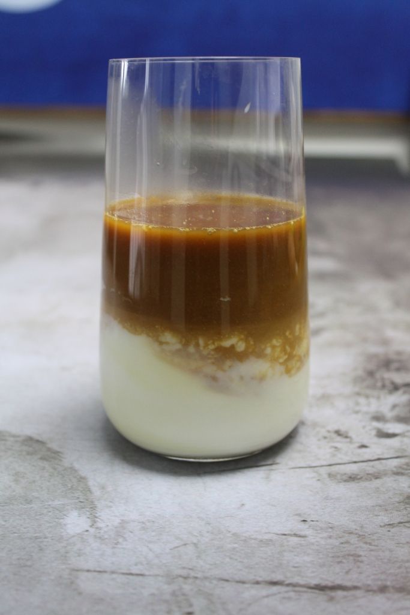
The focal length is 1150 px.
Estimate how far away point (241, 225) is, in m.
0.380
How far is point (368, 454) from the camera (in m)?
0.413
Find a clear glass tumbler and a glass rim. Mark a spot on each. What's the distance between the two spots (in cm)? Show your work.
Clear glass tumbler: at (205, 254), depth ~ 37.7 cm
Glass rim: at (206, 59), depth ~ 36.9 cm
Offset across the image ~ 6.3 cm
Depth offset = 37.7 - 36.9 = 0.8 cm
Total distance = sqrt(offset across the image**2 + depth offset**2) = sqrt(6.3**2 + 0.8**2) = 6.4 cm
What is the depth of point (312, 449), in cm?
41.6
